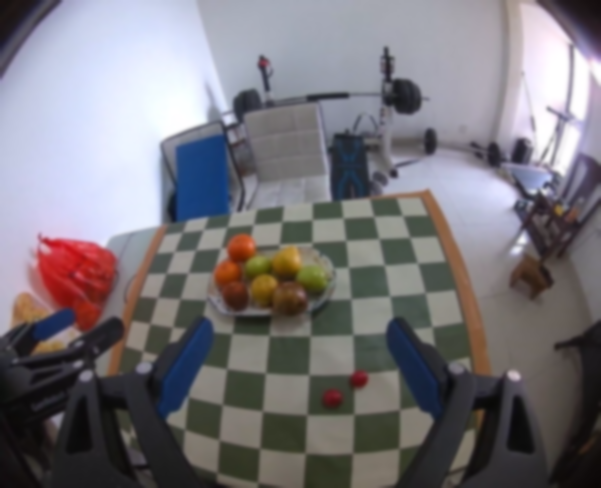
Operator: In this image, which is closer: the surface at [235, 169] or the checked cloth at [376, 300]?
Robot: the checked cloth at [376, 300]
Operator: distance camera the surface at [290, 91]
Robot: approximately 1735 mm
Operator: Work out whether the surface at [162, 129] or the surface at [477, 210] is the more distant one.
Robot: the surface at [477, 210]
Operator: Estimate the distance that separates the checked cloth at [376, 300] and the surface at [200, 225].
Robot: approximately 534 mm
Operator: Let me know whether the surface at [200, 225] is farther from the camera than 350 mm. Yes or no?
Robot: yes
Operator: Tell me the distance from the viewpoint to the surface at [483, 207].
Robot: approximately 1442 mm
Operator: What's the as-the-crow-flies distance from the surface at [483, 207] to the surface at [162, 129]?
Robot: approximately 2389 mm
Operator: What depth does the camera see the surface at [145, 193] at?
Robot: approximately 957 mm
